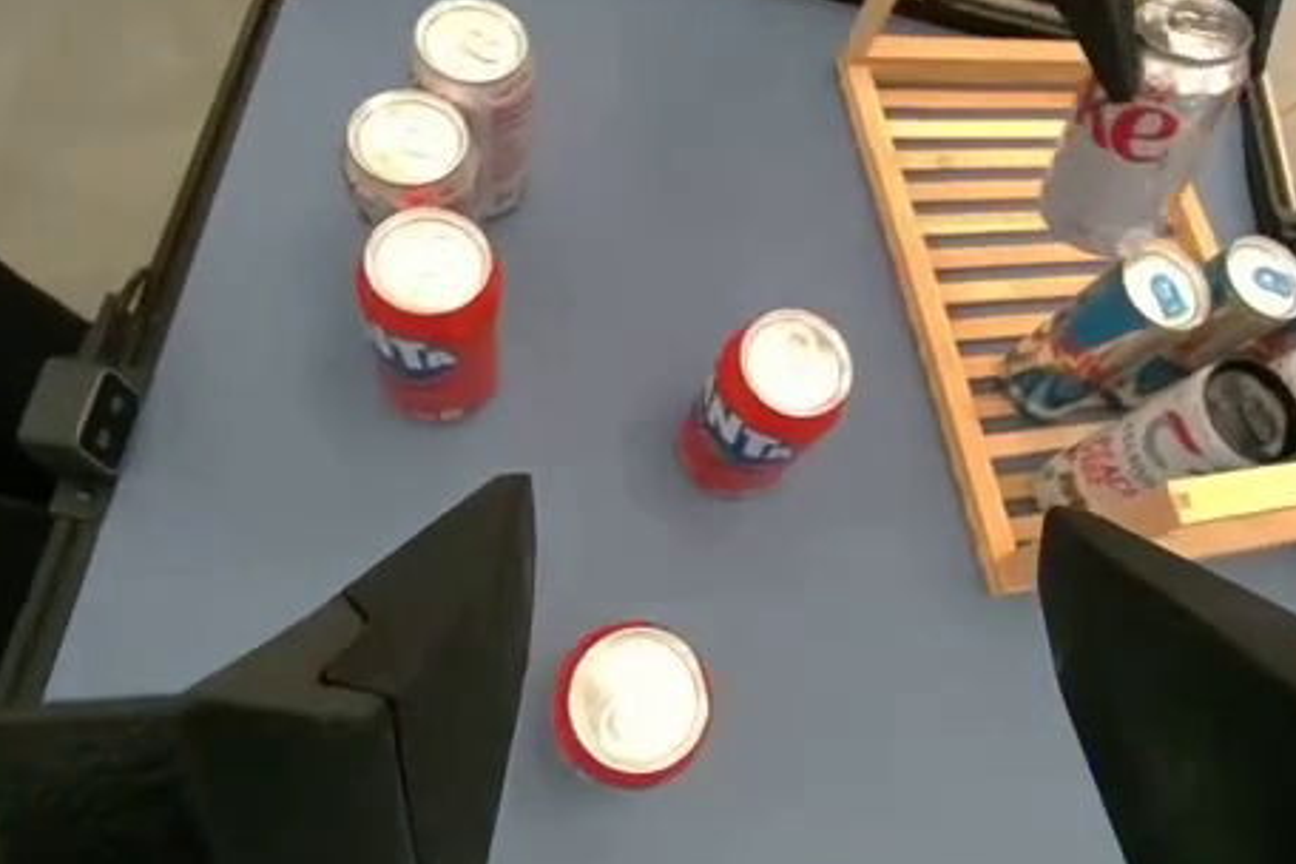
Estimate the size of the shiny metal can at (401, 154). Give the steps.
Real span ~ 5.7 cm
Opposite edges: (346, 160), (474, 148)
Apparent span = sqrt((474 - 346)**2 + (160 - 148)**2) = 129 px
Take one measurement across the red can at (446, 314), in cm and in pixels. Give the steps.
Real span ~ 5.7 cm
Opposite edges: (365, 314), (498, 314)
Apparent span = 498 - 365 = 133 px
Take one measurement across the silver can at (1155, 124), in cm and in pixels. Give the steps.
Real span ~ 6.2 cm
Opposite edges: (1084, 86), (1204, 151)
Apparent span = sqrt((1204 - 1084)**2 + (151 - 86)**2) = 136 px
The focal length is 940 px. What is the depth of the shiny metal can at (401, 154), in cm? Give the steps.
Depth = focal length * real span / apparent span = 940 * 5.7 / 129 = 41.5 cm
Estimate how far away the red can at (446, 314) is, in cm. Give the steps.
Depth = focal length * real span / apparent span = 940 * 5.7 / 133 = 40.3 cm
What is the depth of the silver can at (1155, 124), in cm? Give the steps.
Depth = focal length * real span / apparent span = 940 * 6.2 / 136 = 42.9 cm
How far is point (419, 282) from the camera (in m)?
0.40
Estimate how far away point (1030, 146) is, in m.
0.69
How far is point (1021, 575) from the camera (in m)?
0.52
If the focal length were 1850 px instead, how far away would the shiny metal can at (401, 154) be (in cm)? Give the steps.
Depth = focal length * real span / apparent span = 1850 * 5.7 / 129 = 81.7 cm
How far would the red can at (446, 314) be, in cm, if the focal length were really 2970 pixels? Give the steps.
Depth = focal length * real span / apparent span = 2970 * 5.7 / 133 = 127.3 cm
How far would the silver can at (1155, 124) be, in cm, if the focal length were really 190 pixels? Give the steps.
Depth = focal length * real span / apparent span = 190 * 6.2 / 136 = 8.7 cm
